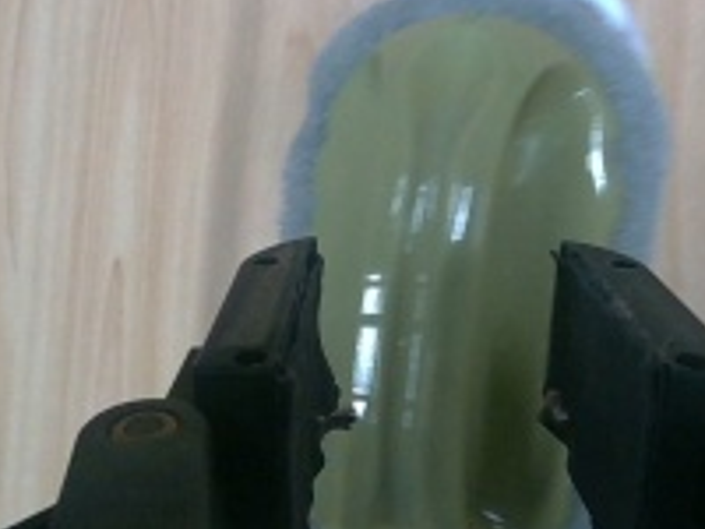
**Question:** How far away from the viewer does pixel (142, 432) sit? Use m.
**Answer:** 0.071 m

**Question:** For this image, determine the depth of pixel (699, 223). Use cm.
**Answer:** 17.9 cm

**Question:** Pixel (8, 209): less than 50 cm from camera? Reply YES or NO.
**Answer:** YES

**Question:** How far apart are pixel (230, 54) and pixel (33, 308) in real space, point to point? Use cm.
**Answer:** 11.4 cm

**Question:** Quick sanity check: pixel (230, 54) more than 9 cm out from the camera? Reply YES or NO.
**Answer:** YES

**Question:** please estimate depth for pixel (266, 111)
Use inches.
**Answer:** 8.9 in

